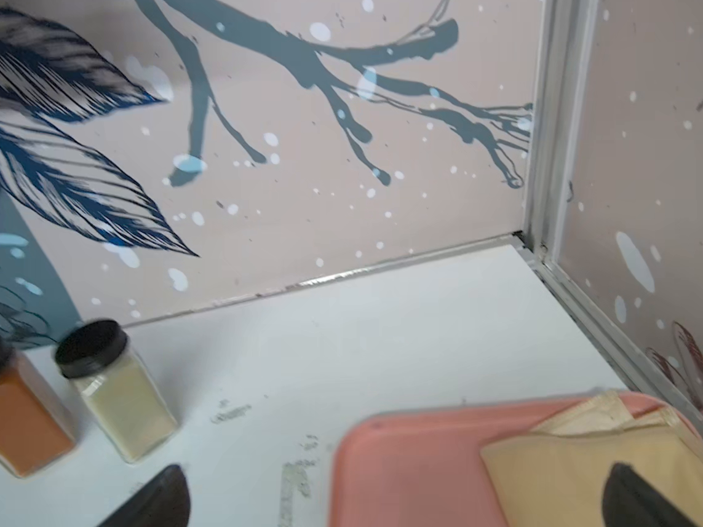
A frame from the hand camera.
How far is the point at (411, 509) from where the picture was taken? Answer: Close to 11.4 in.
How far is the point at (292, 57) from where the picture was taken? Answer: Close to 16.3 in.
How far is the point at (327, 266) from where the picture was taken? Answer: Close to 21.2 in.
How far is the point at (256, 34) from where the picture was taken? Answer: Close to 15.7 in.
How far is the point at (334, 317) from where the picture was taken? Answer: Close to 17.9 in.
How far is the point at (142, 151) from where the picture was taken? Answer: Close to 17.4 in.
